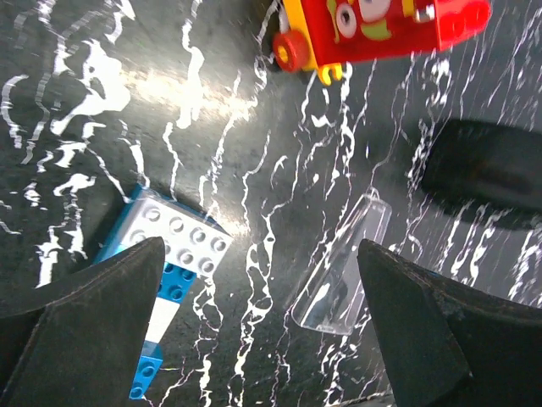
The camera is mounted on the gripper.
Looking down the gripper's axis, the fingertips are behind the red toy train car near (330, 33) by 14 cm.
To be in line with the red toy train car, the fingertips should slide 4 cm to the right.
